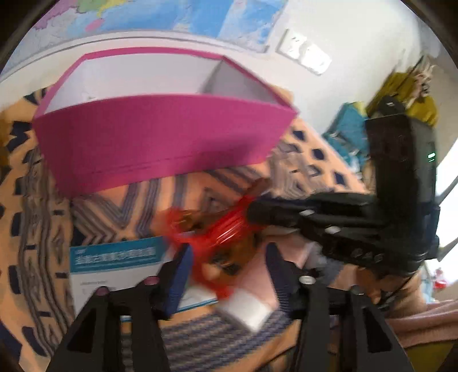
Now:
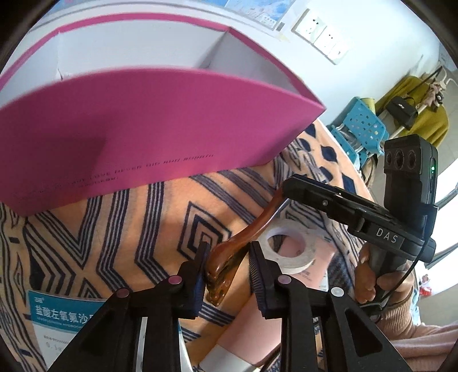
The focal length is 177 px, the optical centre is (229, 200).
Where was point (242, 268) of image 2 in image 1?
hidden
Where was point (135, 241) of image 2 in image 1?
[165, 212]
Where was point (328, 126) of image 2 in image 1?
[324, 134]
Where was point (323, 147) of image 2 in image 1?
[312, 150]
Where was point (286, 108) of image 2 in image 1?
[266, 115]
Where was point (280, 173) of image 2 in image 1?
[273, 169]
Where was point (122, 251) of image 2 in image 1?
[155, 218]
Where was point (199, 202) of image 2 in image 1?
[212, 188]
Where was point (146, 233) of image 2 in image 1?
[173, 207]
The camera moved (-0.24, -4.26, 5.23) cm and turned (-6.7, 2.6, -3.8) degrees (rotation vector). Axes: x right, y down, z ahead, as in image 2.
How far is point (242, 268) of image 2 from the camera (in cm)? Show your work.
Same point in image 1: hidden, so can't triangulate
Depth: about 14.0 cm
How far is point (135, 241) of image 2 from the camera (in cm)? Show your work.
Same point in image 1: (165, 212)
Lens distortion: too large to triangulate
Depth: about 11.4 cm
